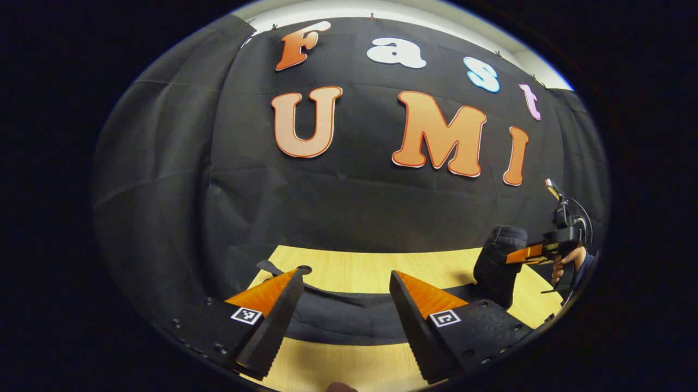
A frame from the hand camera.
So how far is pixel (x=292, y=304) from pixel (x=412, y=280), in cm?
The vector from pixel (x=292, y=304) to pixel (x=412, y=280) has a length of 9.7 cm.

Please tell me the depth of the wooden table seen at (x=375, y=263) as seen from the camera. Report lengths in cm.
The z-distance from the camera to the wooden table seen at (x=375, y=263) is 67.1 cm.

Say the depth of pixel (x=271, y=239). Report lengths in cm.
In this image, the depth of pixel (x=271, y=239) is roughly 80.7 cm.

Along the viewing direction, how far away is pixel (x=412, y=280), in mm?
Pixel (x=412, y=280) appears at a camera distance of 121 mm.

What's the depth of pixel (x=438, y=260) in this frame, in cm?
Pixel (x=438, y=260) appears at a camera distance of 68.5 cm.

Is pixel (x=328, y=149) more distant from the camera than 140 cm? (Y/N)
N.

